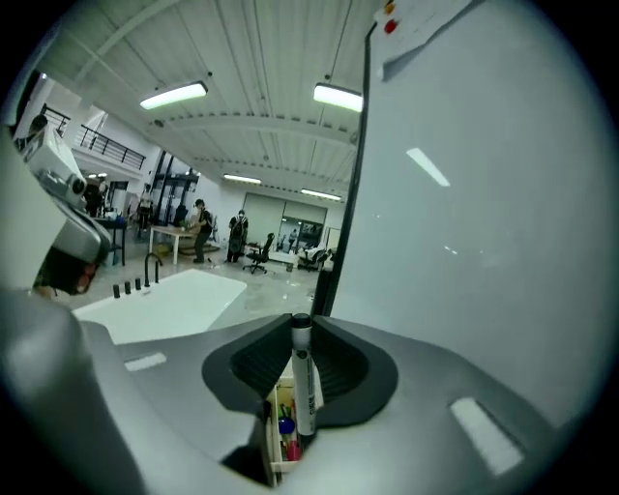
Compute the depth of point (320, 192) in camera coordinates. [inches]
It's about 160.2 inches away.
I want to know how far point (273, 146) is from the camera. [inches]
I'd estimate 105.4 inches.
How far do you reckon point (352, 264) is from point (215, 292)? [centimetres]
I'd say 141.6 centimetres.
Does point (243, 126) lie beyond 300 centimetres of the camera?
no
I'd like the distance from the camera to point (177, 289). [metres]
About 0.992 metres from the camera.
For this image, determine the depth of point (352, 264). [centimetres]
I'd say 16.3 centimetres.
